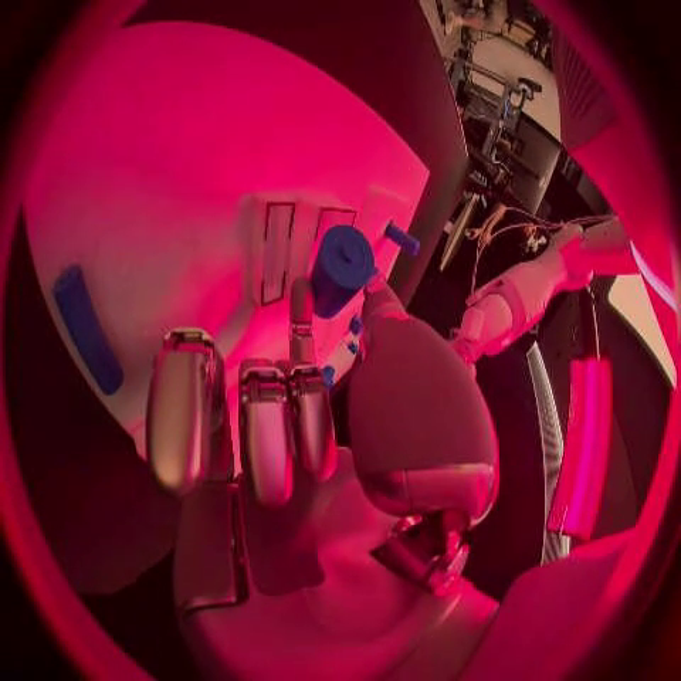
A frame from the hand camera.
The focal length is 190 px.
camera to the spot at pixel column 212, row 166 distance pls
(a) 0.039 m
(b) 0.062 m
(b) 0.062 m
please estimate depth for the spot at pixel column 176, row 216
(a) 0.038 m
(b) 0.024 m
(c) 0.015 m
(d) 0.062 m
(d) 0.062 m
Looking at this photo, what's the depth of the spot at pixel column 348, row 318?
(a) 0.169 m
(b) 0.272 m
(b) 0.272 m
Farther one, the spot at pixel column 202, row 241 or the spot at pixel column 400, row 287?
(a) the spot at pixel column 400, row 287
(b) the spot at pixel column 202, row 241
(a) the spot at pixel column 400, row 287
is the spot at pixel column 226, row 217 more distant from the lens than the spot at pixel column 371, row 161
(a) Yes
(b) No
(b) No
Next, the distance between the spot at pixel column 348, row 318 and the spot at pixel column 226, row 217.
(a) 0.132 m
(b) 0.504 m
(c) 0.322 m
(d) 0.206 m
(d) 0.206 m
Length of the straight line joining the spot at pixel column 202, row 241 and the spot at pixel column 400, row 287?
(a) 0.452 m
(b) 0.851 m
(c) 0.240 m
(a) 0.452 m
